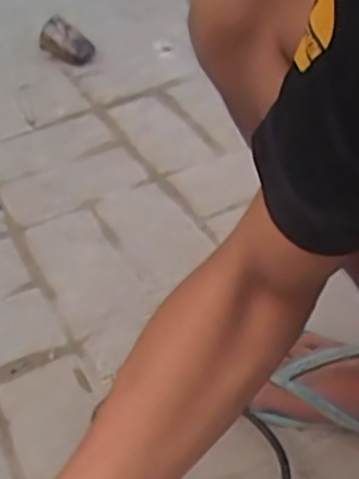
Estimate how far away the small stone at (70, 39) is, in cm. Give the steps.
Edge pixels: (43, 26), (88, 61)
Actual size ~ 10.1 cm
Size in the image = sqrt((88 - 43)**2 + (61 - 26)**2) = 57 px
Focal length ~ 660 px
Depth = focal length * actual size / size in the image = 660 * 10.1 / 57 = 116.9 cm
